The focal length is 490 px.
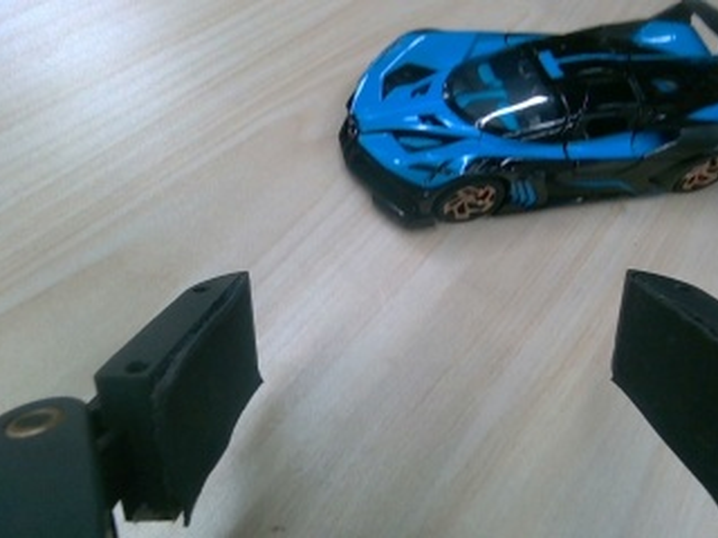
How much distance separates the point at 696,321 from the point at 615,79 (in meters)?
0.107

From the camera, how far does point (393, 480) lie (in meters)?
0.120

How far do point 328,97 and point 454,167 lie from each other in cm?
6.8

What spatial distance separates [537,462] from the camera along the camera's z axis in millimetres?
124

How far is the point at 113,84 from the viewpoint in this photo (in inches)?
6.91

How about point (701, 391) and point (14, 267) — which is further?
point (14, 267)

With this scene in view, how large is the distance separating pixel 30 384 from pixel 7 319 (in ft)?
0.066

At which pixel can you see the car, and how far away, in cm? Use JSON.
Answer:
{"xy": [568, 106], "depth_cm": 14.5}

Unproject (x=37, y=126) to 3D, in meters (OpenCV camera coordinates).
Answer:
(-0.104, -0.046, 0.164)

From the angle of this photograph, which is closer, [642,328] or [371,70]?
[642,328]

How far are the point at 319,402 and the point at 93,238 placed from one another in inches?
3.22

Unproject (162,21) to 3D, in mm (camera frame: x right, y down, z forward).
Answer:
(-76, -97, 194)

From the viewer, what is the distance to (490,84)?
0.156 m

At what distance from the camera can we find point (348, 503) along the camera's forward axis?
0.383 feet

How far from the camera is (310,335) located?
136 mm

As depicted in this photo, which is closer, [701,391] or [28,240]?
[701,391]

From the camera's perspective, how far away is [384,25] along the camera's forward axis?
205 millimetres

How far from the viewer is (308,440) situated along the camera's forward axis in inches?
4.84
